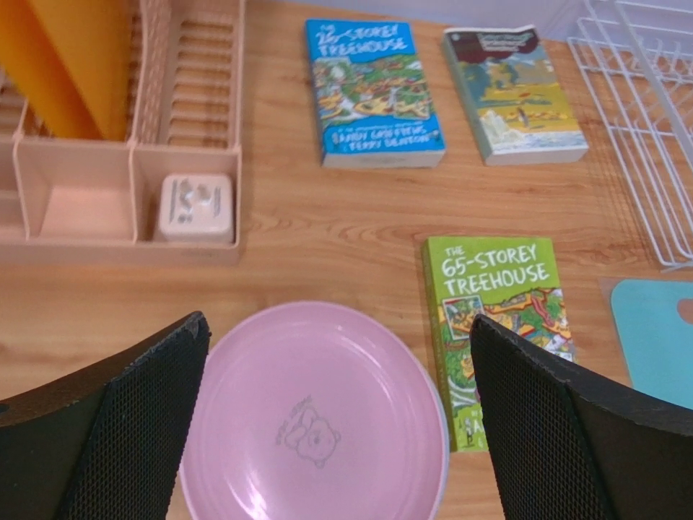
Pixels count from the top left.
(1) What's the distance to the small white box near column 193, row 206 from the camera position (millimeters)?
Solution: 378 mm or so.
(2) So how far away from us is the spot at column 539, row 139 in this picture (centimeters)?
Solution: I'd estimate 54.6 cm.
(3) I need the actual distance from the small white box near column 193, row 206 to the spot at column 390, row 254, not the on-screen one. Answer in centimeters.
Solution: Around 19.5 cm.
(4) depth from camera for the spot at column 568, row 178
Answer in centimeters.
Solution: About 56.3 cm.
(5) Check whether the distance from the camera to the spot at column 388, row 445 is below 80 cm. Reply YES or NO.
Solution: YES
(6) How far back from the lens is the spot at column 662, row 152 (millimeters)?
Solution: Close to 609 mm.
